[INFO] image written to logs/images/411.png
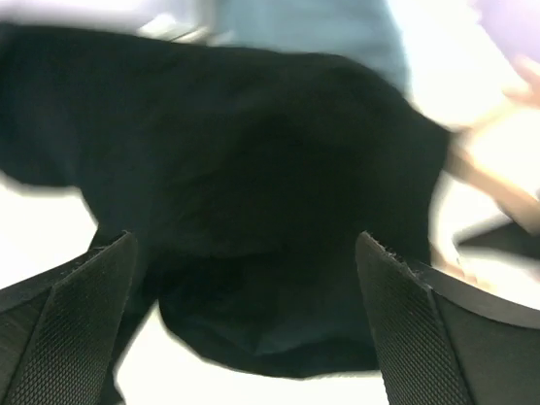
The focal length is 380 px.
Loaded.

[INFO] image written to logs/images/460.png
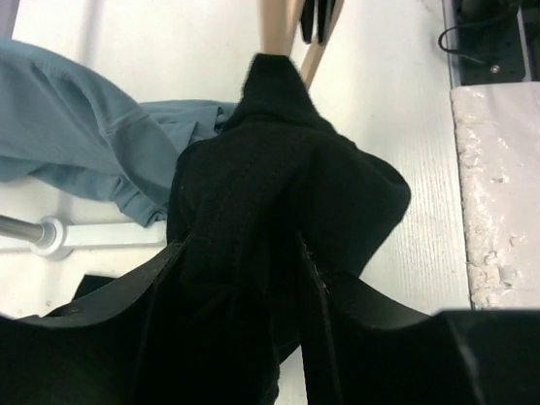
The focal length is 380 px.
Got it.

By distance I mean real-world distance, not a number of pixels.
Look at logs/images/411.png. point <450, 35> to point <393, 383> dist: 75 centimetres
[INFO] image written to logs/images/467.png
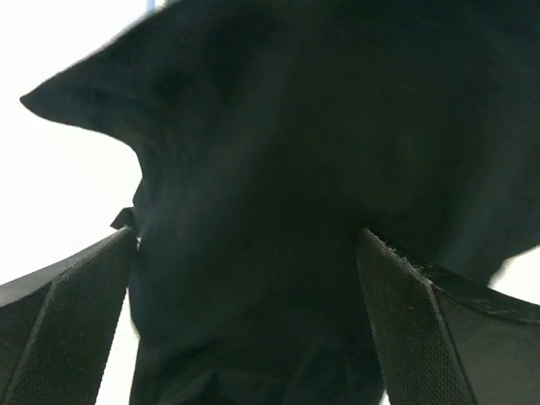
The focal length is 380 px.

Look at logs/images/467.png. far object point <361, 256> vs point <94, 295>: Point <361, 256>
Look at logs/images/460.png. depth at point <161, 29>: 58 centimetres
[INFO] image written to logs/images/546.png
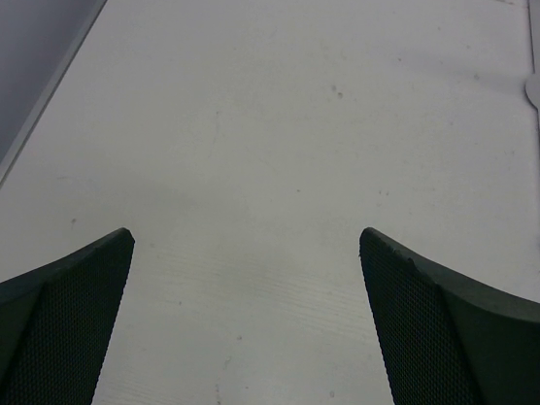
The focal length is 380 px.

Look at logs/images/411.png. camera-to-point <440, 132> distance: 18 centimetres
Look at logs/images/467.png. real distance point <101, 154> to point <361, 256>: 46 centimetres
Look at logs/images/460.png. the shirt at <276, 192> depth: 13 centimetres
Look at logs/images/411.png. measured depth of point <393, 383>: 11 centimetres
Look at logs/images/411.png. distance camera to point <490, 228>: 25 centimetres
